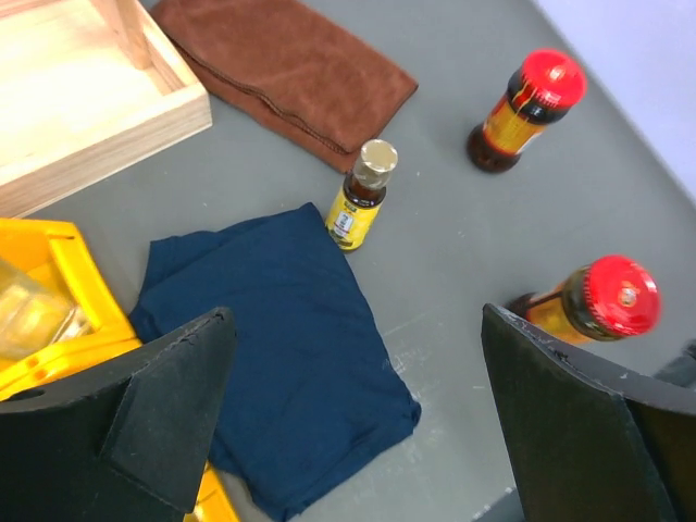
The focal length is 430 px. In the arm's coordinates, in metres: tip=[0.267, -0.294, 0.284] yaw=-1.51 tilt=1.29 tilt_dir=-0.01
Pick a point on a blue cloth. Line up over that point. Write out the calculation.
Blue cloth: pixel (318, 401)
Spot straight below the gripper: (299, 389)
Offset right in the image ≈ 0.015 m
Offset up in the image ≈ -0.010 m
Image right, in the arm's axes = (cos(yaw), sin(yaw)) = (cos(-1.51), sin(-1.51)) = (0.061, -0.998)
Image up, in the arm's axes = (-sin(yaw), cos(yaw)) = (0.998, 0.061)
Move = offset right × image right + offset up × image up = 0.015 × (0.061, -0.998) + (-0.010) × (0.998, 0.061) = (-0.009, -0.016) m
Goal = tip + move = (0.267, -0.294) + (-0.009, -0.016) = (0.258, -0.310) m
Length of the move = √((-0.009)² + (-0.016)²) = 0.018 m
Lined up before moving (within 0.02 m)? 0.018 < 0.02, so yes
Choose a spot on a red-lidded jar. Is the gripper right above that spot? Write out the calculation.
Red-lidded jar: pixel (549, 82)
Spot straight below the gripper: (299, 389)
Offset right in the image ≈ 0.213 m
Offset up in the image ≈ 0.274 m
Image right, in the arm's axes = (cos(yaw), sin(yaw)) = (cos(-1.51), sin(-1.51)) = (0.061, -0.998)
Image up, in the arm's axes = (-sin(yaw), cos(yaw)) = (0.998, 0.061)
Move = offset right × image right + offset up × image up = 0.213 × (0.061, -0.998) + 0.274 × (0.998, 0.061) = (0.286, -0.196) m
Goal = tip + move = (0.267, -0.294) + (0.286, -0.196) = (0.553, -0.490) m
Length of the move = √(0.286² + (-0.196)²) = 0.347 m
Lined up (within 0.02 m)? 0.347 ≥ 0.02, so no
